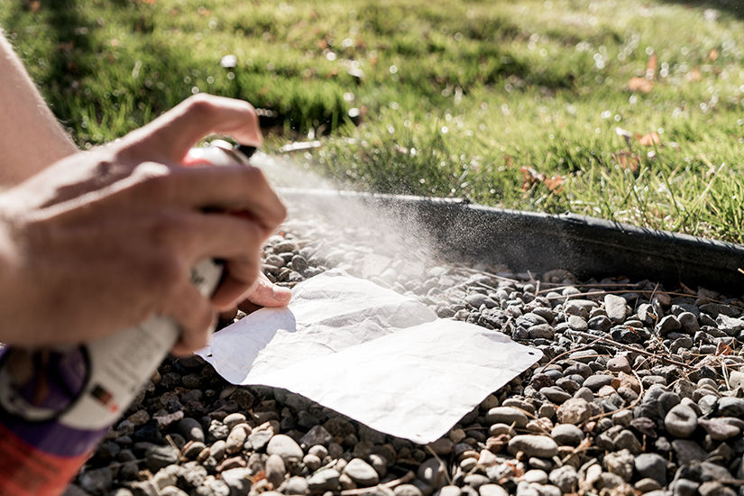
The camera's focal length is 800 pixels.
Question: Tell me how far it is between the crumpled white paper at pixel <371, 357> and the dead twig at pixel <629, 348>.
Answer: approximately 7.6 inches

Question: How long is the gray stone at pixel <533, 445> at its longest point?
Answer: approximately 1.2 inches

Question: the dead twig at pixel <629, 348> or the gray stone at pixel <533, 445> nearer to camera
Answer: the gray stone

